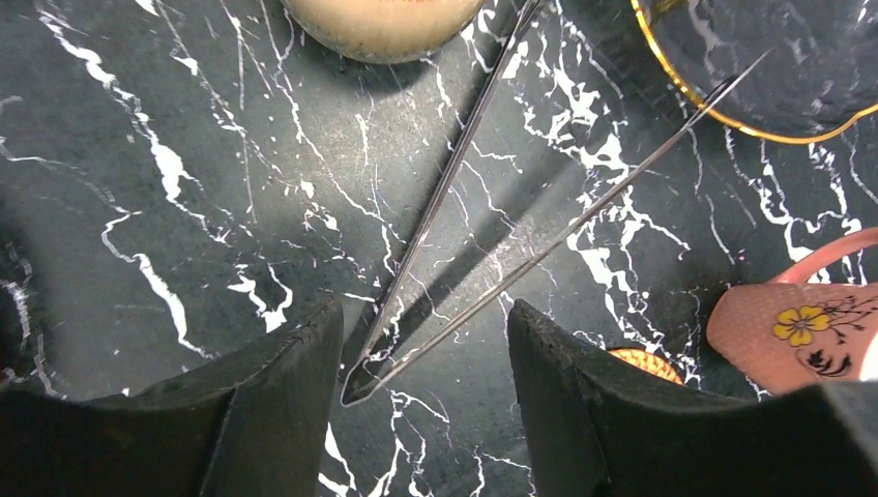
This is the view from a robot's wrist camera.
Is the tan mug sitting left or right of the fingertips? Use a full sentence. In the photo, the tan mug is found to the right of the gripper.
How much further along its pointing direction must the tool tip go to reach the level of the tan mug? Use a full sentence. For the fingertips to be even with the tan mug, the arm must advance 4.0 centimetres.
